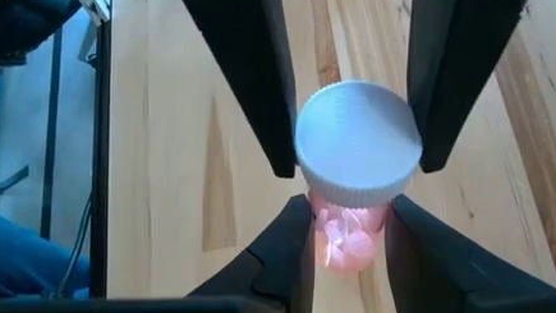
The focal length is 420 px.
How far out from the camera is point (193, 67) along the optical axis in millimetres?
345

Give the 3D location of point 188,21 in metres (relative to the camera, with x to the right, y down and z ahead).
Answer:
(-0.076, -0.117, 0.360)

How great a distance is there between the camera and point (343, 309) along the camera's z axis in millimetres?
235

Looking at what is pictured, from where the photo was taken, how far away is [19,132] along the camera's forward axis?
1814mm

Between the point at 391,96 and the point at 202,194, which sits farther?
the point at 202,194

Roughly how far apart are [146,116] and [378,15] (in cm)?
21.2

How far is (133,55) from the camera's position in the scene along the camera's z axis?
392 millimetres

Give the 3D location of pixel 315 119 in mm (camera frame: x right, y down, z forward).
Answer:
(7, -7, 81)

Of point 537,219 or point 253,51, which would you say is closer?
point 253,51

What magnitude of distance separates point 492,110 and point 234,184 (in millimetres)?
173

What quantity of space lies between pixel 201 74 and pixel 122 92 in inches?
3.79

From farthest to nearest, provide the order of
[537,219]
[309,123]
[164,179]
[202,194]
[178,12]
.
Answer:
[178,12], [164,179], [202,194], [537,219], [309,123]

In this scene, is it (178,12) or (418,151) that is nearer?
(418,151)

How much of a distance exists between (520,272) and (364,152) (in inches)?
1.29

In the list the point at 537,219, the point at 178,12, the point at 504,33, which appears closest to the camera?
the point at 504,33

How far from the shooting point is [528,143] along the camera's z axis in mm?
199

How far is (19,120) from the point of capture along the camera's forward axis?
183.1 centimetres

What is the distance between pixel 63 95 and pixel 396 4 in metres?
1.72

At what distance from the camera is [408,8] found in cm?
24.9

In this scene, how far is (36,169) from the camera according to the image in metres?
1.68

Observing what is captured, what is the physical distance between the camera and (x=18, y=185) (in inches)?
67.67

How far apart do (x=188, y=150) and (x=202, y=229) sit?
63 mm

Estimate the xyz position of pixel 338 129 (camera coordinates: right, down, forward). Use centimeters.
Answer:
(1.2, -0.5, 8.0)
